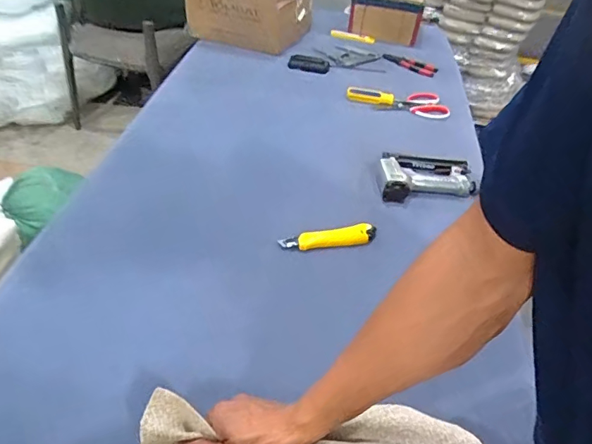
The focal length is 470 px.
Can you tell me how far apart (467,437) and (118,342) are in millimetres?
456

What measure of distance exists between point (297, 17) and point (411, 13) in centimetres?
34.0

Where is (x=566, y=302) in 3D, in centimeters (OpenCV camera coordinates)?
(17.5, 5.2, 30.2)

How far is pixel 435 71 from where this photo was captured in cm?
130.5

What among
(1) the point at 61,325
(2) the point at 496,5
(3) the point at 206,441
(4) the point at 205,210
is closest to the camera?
(3) the point at 206,441

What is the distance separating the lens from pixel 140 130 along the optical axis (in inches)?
40.86

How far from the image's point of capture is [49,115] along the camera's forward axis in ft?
7.621

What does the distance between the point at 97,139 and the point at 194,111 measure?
1.420 meters

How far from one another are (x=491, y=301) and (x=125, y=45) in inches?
82.06

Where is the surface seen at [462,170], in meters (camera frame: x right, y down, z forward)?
(0.337, -0.103, 0.946)

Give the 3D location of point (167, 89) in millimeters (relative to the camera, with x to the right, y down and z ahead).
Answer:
(-310, -318, 1126)

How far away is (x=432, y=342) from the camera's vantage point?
375mm

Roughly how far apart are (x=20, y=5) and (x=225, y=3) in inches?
64.08

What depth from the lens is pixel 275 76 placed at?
1222mm

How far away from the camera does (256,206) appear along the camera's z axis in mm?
1003

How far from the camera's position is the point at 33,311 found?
648 mm

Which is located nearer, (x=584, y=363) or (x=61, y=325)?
(x=584, y=363)

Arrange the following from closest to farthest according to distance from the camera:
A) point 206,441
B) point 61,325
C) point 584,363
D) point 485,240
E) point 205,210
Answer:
point 584,363, point 485,240, point 206,441, point 61,325, point 205,210

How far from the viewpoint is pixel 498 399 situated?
61.0 centimetres

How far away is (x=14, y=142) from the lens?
216.2 cm

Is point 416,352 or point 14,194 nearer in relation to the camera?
point 416,352

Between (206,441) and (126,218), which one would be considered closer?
(206,441)

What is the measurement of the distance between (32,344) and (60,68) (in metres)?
2.121
